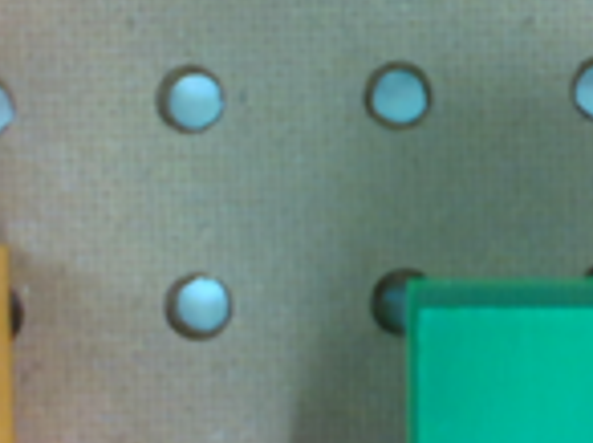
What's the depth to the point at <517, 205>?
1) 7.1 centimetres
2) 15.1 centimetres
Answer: 2)
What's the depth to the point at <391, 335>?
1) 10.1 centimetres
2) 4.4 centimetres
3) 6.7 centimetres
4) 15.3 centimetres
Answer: 4)
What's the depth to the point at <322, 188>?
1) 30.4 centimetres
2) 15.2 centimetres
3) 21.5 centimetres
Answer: 2)
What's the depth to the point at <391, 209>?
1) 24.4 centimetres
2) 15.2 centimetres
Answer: 2)
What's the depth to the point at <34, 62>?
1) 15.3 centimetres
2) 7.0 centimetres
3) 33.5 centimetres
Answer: 1)
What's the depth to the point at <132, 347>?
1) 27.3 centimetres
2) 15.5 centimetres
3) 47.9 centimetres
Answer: 2)
